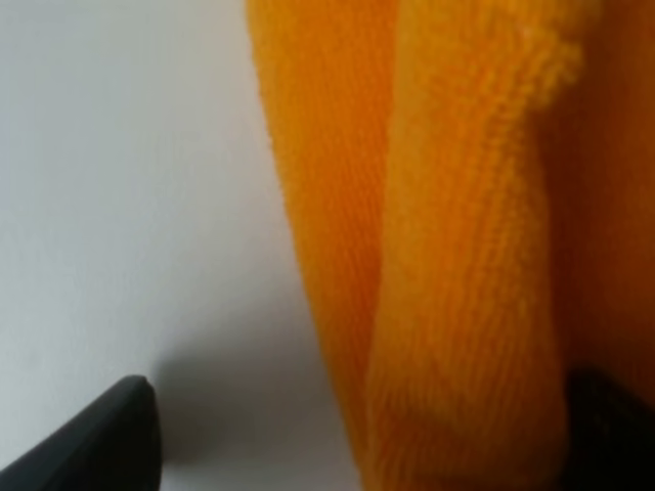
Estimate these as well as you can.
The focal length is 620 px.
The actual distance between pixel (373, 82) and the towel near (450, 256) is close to 3.3 centimetres.
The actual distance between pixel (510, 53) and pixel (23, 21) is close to 8.7 centimetres.
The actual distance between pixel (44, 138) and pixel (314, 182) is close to 5.1 centimetres.
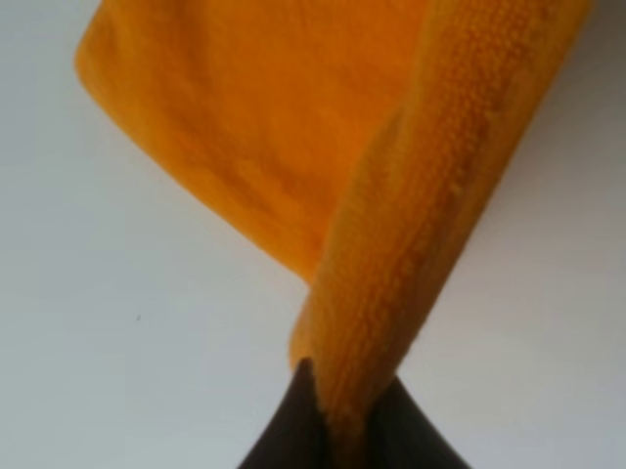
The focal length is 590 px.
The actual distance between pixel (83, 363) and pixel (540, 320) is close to 23.8 centimetres.
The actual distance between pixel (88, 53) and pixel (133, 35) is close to 2.9 centimetres.
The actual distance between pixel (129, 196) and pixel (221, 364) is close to 10.1 centimetres.
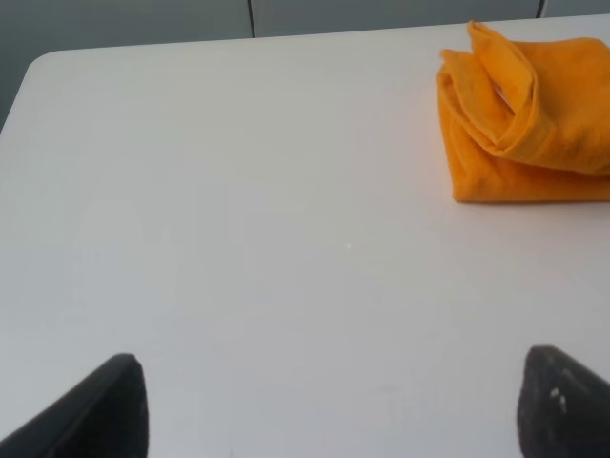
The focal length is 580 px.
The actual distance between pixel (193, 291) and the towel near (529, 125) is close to 27.7 centimetres.
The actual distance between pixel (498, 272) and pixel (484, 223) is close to 4.8 centimetres.
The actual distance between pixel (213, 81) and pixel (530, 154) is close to 32.7 centimetres.
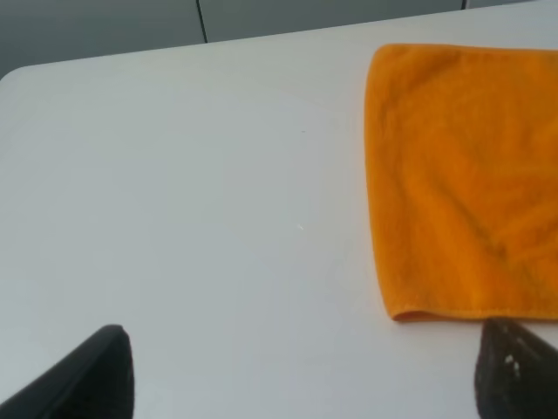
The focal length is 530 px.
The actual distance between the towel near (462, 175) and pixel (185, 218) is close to 24.7 centimetres.
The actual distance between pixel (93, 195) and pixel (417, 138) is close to 30.8 centimetres.
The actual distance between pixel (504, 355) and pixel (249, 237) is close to 36.4 centimetres.
